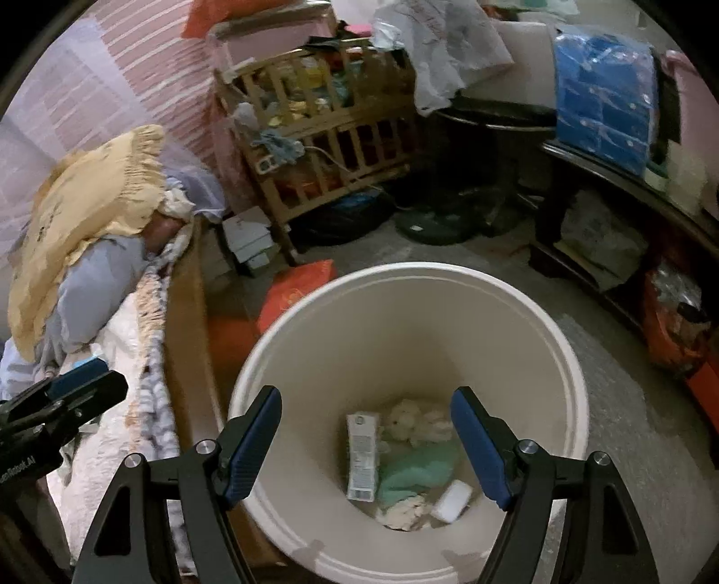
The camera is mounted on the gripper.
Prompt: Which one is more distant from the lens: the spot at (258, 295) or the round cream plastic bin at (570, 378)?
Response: spot at (258, 295)

